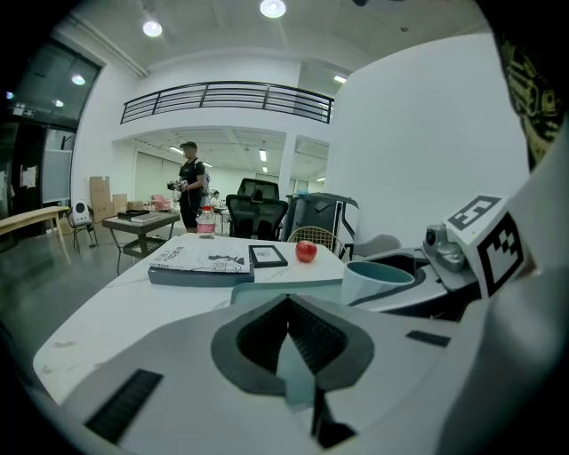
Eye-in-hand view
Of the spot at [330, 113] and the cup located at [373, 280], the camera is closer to the cup located at [373, 280].
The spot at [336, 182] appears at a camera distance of 2.22 m.
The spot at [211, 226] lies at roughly 0.43 m from the camera.
